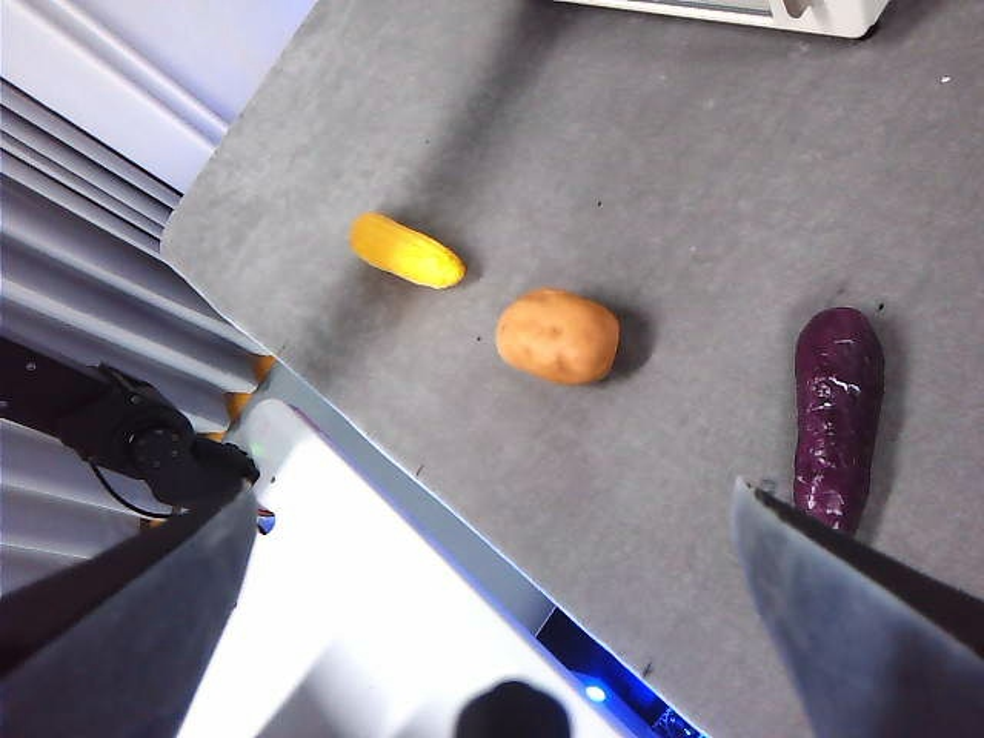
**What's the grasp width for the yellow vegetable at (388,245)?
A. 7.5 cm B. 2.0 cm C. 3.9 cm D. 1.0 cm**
C

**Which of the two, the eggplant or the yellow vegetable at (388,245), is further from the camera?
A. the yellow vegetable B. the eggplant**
A

